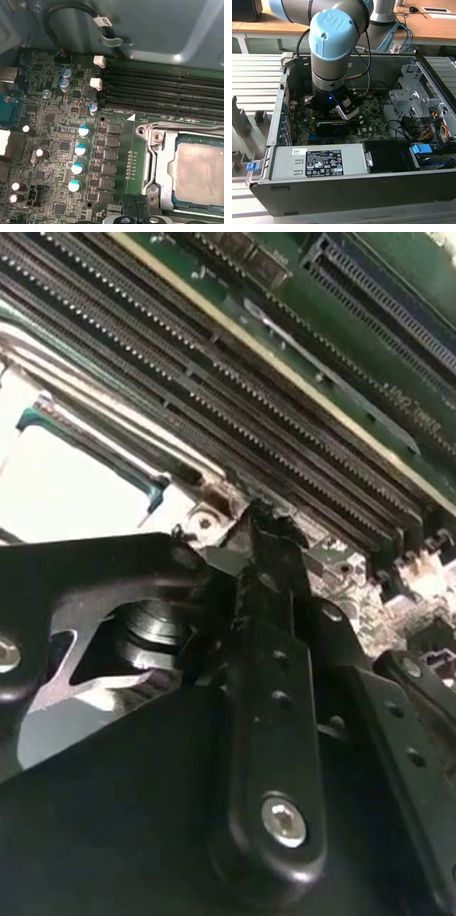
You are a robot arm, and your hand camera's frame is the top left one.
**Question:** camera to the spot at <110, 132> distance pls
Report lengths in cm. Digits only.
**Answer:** 17.9

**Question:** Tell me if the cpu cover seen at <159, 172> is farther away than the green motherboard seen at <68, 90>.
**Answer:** No.

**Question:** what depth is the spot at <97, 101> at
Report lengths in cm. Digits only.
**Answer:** 18.4

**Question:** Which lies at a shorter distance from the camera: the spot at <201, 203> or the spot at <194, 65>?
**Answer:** spot at <201, 203>

